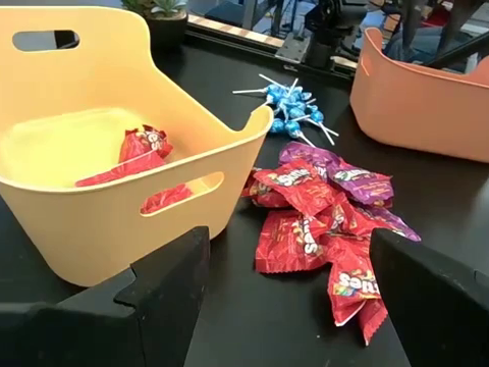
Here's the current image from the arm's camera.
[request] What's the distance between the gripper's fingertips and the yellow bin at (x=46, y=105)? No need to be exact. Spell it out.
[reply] thirty-seven centimetres
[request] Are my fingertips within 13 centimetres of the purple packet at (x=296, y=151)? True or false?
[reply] false
